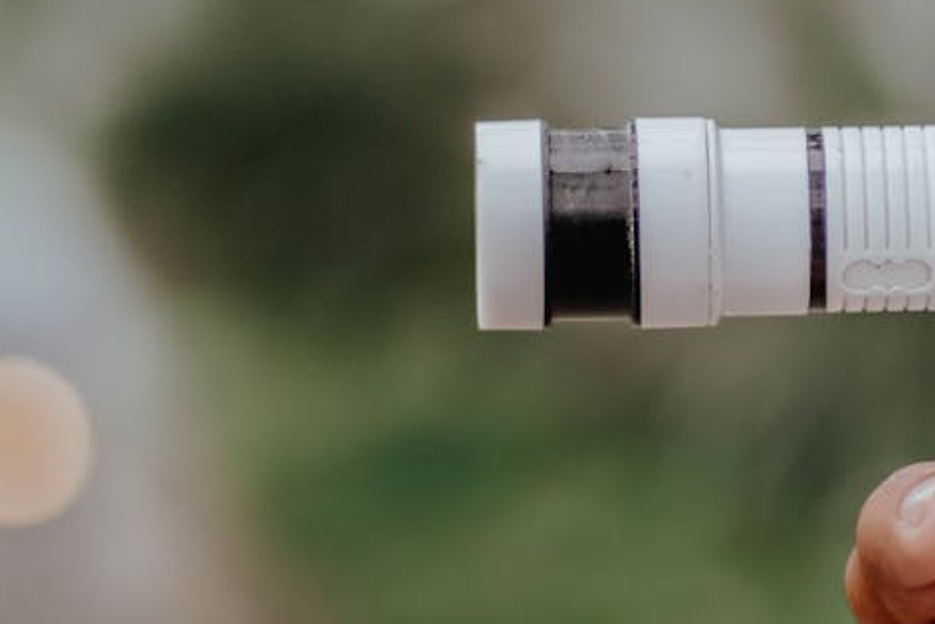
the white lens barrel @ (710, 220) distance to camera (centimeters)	34.4
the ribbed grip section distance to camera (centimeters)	34.4
